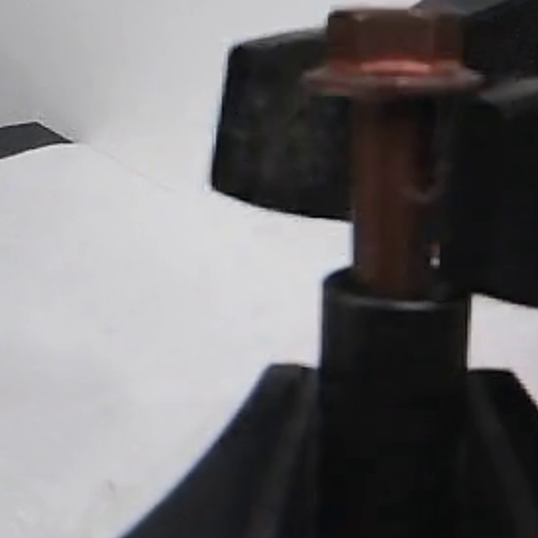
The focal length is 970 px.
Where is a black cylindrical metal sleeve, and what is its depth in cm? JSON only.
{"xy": [391, 354], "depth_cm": 10.4}
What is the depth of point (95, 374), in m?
0.562
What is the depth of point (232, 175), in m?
0.130
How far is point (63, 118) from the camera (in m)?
0.866
